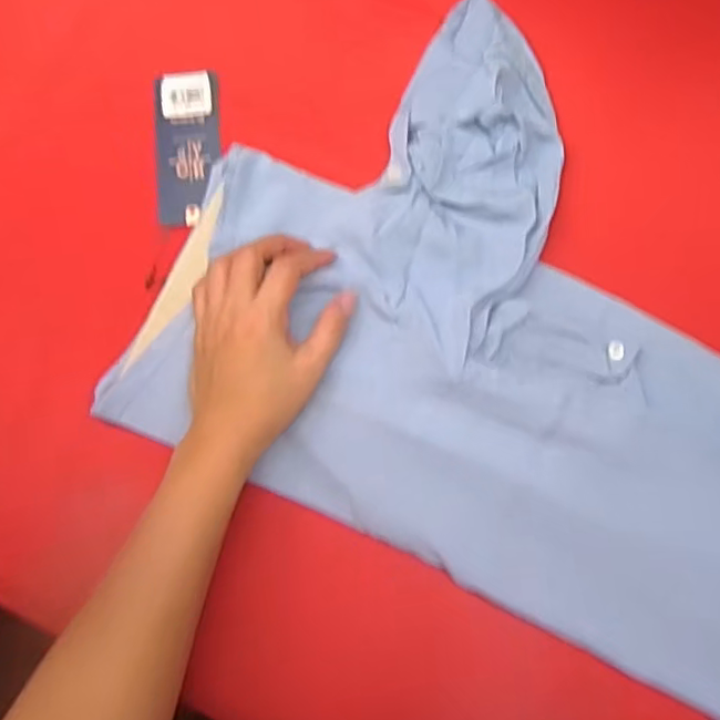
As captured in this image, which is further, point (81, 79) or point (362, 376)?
point (81, 79)

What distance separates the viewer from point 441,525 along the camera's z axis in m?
0.422

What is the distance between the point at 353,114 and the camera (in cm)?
48.7

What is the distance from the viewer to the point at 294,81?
19.59 inches

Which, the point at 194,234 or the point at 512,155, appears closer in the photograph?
the point at 512,155

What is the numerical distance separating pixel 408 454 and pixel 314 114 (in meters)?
0.259

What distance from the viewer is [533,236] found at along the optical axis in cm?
42.9

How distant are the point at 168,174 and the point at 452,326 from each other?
23.6cm

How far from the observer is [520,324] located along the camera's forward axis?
1.369ft

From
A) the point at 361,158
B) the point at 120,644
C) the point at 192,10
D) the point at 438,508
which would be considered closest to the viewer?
the point at 120,644

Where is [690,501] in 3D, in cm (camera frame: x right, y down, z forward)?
(20.6, 8.5, 39.4)

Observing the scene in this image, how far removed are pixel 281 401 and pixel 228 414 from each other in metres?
0.032

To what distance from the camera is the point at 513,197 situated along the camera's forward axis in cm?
42.7

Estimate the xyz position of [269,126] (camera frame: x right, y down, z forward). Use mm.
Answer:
(-61, -176, 494)

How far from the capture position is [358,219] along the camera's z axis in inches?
18.19

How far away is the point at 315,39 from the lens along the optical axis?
0.502m

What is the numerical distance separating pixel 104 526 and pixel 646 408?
0.366 meters

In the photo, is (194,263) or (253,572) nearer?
(253,572)

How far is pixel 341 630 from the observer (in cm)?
44.0

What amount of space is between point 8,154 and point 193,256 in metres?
0.185

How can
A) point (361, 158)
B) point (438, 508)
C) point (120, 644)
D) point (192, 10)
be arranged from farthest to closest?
point (192, 10), point (361, 158), point (438, 508), point (120, 644)

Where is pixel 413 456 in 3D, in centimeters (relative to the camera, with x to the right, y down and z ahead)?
(4.0, 5.7, 42.8)

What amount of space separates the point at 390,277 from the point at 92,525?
0.846ft
